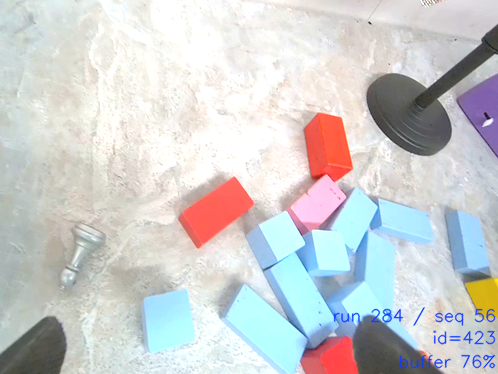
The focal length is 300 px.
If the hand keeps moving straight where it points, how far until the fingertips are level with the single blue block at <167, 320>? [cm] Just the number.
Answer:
6.1
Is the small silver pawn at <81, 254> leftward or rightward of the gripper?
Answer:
left
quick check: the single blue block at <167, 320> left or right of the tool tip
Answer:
left
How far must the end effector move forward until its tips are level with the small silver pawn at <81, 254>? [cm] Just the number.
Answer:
9.4
